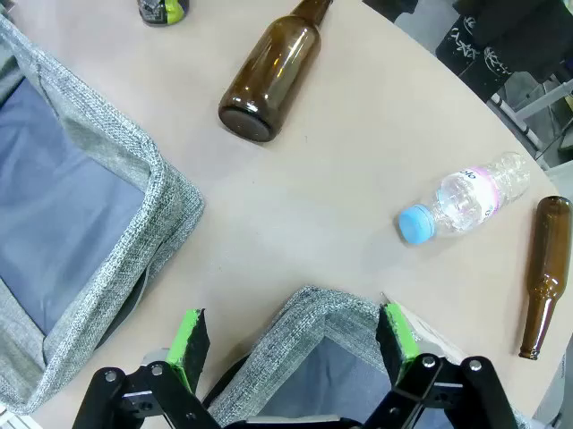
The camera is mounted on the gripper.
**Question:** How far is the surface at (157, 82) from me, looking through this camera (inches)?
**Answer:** 10.9 inches.

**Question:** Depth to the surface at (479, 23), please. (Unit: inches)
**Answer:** 31.7 inches.

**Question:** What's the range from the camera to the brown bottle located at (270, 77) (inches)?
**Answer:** 9.6 inches.

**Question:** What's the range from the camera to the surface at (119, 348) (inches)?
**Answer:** 9.4 inches.

